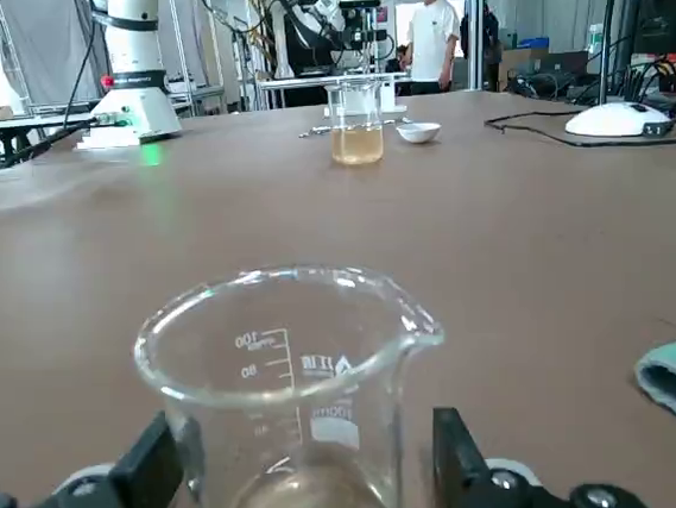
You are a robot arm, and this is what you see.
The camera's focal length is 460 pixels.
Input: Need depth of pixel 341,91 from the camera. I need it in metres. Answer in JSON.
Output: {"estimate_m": 0.591}
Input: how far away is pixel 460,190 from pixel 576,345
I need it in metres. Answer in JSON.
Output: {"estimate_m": 0.274}
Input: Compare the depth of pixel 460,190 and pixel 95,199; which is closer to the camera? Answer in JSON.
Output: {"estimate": "pixel 460,190"}
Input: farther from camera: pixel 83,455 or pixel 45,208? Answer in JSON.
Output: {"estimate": "pixel 45,208"}
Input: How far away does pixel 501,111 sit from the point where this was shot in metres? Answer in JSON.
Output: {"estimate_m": 1.037}
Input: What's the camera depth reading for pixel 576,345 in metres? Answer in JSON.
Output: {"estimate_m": 0.203}
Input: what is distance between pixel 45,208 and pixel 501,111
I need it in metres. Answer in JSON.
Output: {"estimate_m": 0.914}
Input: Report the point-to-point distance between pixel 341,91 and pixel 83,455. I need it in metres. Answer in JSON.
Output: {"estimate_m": 0.520}
